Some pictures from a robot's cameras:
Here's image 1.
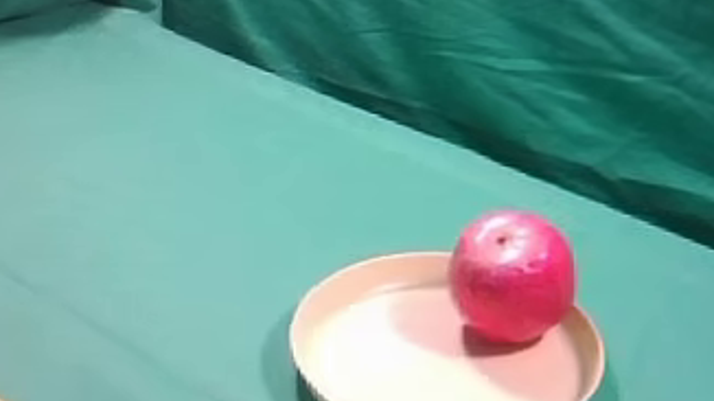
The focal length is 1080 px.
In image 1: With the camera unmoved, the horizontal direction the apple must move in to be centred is left.
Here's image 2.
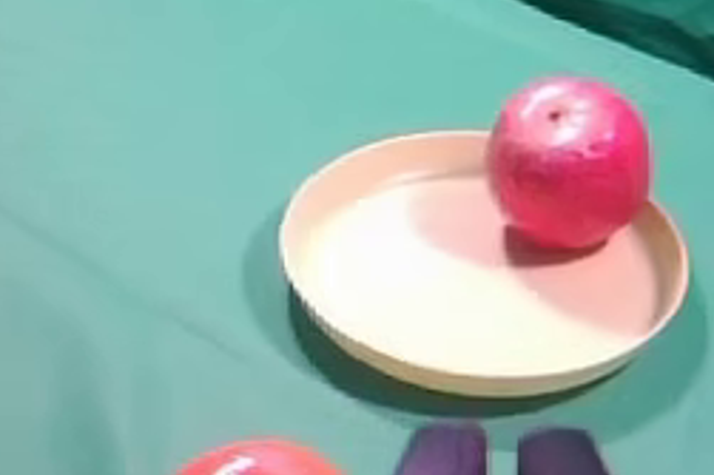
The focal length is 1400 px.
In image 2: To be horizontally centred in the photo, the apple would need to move left.
